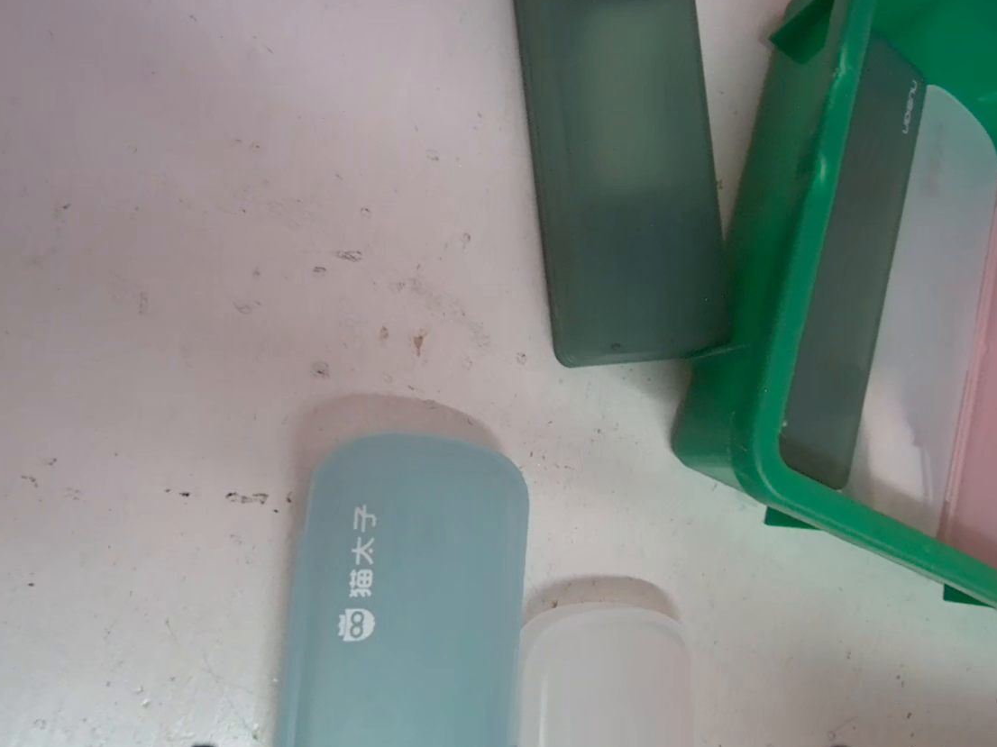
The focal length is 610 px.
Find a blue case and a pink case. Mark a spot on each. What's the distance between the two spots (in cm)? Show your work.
Blue case: pixel (407, 597), depth ≈ 19.0 cm
Pink case: pixel (995, 488), depth ≈ 30.5 cm
Difference across the image ≈ 27.7 cm
Depth difference = 30.5 − 19.0 = 11.5 cm
Total distance = √(difference across the image² + depth difference²) = √(27.7² + 11.5²) = 30.0 cm
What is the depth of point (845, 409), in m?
0.255
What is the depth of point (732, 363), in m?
0.227
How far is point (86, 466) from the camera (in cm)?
17.3
